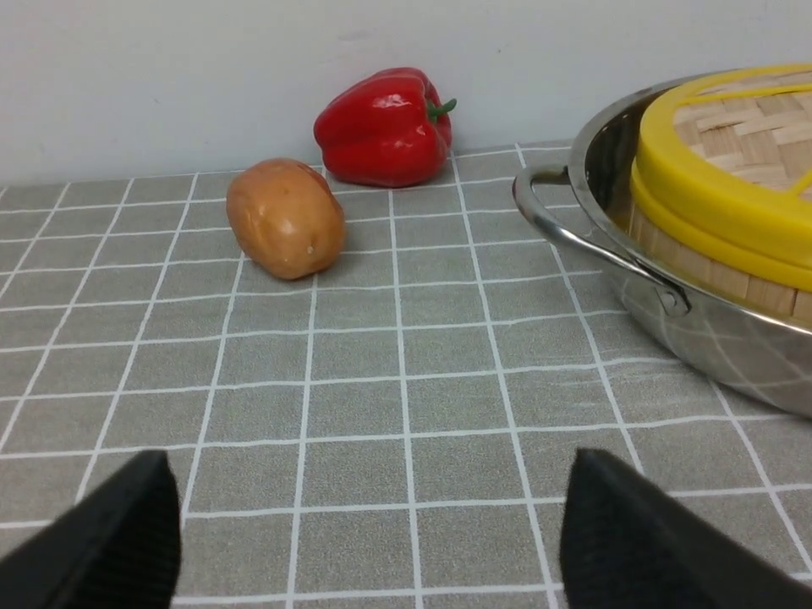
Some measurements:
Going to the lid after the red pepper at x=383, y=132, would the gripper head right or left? right
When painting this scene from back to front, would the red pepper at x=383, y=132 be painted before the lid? yes
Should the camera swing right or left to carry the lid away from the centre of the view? left
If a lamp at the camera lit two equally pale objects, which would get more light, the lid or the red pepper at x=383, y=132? the lid
